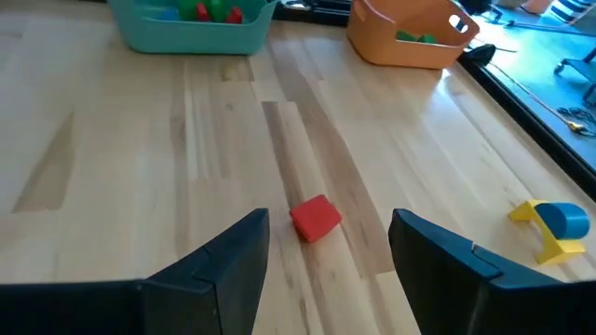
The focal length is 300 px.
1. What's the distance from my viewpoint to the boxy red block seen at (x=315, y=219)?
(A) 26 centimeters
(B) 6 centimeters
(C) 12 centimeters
A
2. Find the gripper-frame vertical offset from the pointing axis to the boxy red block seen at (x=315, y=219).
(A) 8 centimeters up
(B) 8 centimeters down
B
